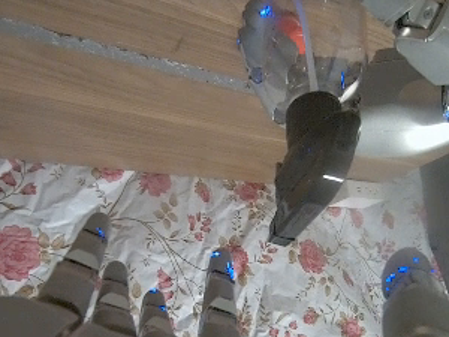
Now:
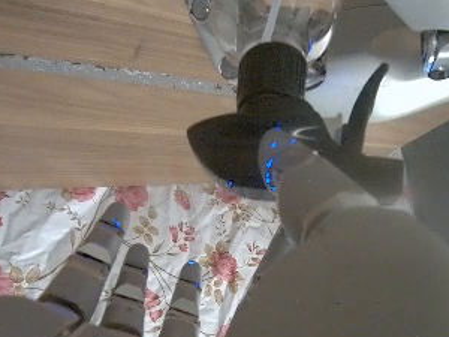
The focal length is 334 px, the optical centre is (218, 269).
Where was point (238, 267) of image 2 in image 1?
[249, 262]
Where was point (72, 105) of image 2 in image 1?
[114, 88]
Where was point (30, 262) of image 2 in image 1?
[57, 231]
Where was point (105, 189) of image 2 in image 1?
[132, 173]
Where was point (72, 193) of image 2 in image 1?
[101, 173]
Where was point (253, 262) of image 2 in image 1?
[264, 260]
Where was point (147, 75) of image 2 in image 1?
[184, 67]
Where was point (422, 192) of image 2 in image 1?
[440, 218]
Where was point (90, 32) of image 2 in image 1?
[139, 22]
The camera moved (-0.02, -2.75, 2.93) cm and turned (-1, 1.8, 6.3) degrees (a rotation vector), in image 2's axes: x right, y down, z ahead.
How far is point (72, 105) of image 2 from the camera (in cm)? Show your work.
Same point in image 1: (114, 88)
Lens distortion: small, but non-square pixels can throw off triangulation
Estimated depth ~ 37.0 cm
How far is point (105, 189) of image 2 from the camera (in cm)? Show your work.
Same point in image 1: (132, 173)
Lens distortion: small, but non-square pixels can throw off triangulation
Estimated depth ~ 59.1 cm
